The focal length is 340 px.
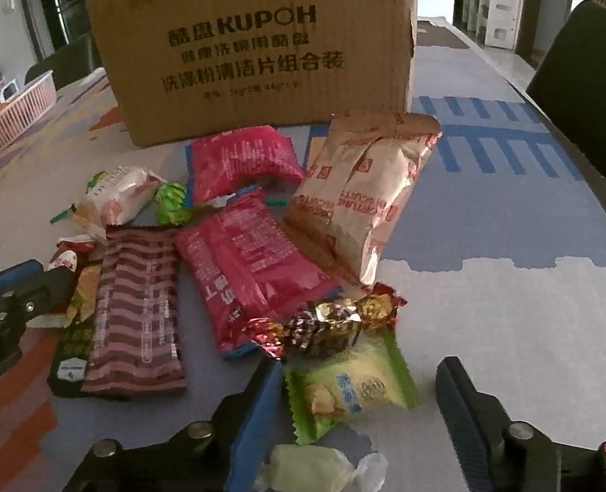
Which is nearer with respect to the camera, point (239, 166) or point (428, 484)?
point (428, 484)

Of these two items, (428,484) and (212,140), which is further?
(212,140)

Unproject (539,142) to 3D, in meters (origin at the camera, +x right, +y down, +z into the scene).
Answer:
(0.175, -0.084, 0.208)

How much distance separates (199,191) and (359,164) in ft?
0.297

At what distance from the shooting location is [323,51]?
20.0cm

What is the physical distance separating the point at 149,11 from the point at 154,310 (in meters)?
0.196

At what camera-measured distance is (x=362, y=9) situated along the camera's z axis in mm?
172

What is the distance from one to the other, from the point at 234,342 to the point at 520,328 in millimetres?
119

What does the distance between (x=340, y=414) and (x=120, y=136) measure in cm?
33.6

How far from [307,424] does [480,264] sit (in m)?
0.105

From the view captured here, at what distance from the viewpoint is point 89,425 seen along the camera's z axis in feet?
0.394

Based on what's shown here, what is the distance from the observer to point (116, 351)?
124 mm

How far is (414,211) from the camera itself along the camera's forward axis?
0.174m

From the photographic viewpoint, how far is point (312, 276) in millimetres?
139

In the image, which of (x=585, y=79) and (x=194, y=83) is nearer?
(x=194, y=83)

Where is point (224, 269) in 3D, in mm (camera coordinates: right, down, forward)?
(-34, 10, 145)

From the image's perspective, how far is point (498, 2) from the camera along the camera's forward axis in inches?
89.46

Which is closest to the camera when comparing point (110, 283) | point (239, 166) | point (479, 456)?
point (479, 456)

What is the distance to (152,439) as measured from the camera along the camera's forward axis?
0.373 ft

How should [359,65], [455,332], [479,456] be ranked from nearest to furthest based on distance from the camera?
1. [479,456]
2. [455,332]
3. [359,65]

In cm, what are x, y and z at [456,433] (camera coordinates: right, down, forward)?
(4.3, 5.5, 8.2)

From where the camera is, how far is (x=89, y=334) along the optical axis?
0.140 meters

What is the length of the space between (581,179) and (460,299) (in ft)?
0.478
